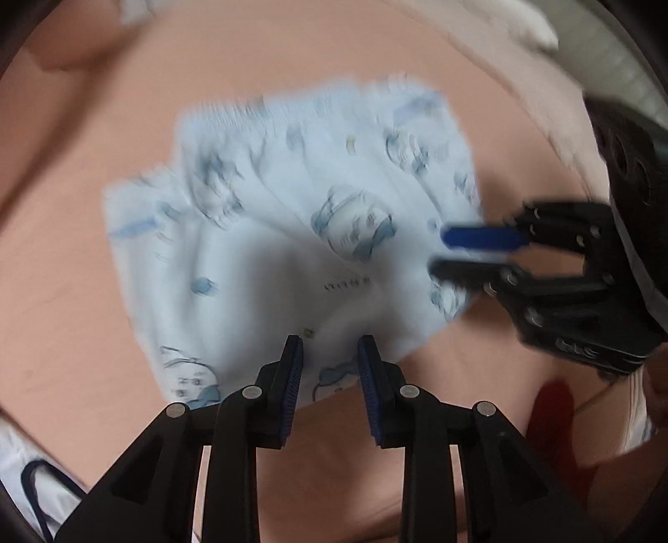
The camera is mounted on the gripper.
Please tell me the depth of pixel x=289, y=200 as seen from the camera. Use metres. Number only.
0.157

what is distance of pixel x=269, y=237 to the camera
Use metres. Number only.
0.154

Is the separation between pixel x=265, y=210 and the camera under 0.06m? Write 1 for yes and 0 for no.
0

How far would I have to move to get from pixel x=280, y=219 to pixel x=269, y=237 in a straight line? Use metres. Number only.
0.014

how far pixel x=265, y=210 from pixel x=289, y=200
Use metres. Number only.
0.016

